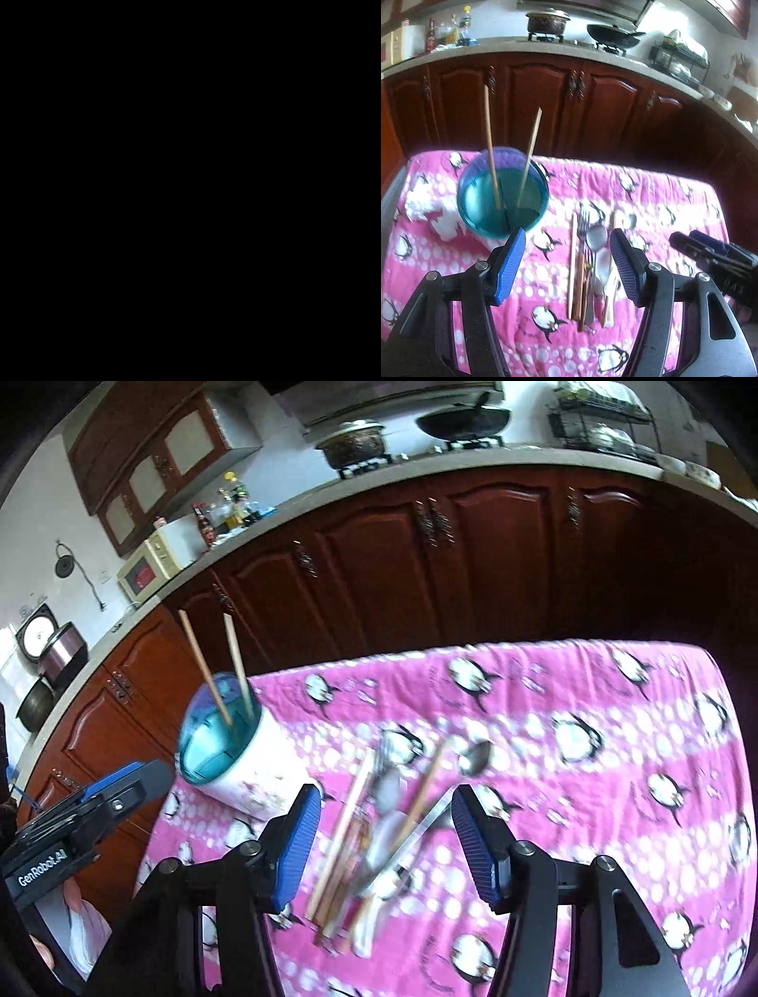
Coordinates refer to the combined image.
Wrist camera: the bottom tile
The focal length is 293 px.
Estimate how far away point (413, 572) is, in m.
0.83
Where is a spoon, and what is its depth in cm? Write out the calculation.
Pixel: (475, 757)
Endpoints: (459, 772), (494, 745)
Span in the image = √((494 - 459)² + (772 - 745)²) = 44 px
Physical span ≈ 4.4 cm
Depth = focal length × physical span / span in the image = 293 × 4.4 / 44 = 29.3 cm
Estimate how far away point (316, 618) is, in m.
1.02
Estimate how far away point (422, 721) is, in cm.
32.6
